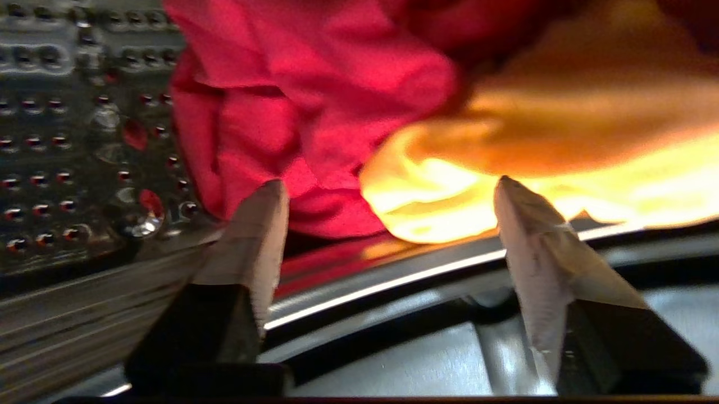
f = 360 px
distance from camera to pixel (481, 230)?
0.181 m
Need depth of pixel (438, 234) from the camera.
0.187 m
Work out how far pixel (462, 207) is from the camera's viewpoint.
0.175 m
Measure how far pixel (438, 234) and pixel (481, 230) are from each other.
0.021 m
